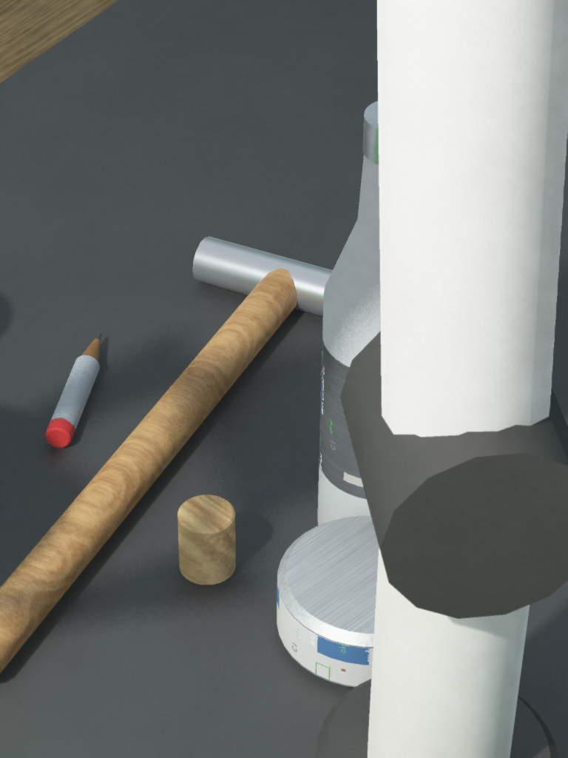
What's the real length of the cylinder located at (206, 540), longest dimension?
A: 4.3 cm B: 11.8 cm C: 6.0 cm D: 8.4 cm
A: 4.3 cm
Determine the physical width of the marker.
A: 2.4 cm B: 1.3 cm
B: 1.3 cm
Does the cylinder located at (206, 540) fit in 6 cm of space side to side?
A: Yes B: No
A: Yes
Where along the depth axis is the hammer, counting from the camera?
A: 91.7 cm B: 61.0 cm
A: 91.7 cm
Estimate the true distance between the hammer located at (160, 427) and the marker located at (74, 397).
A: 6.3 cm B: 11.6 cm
A: 6.3 cm
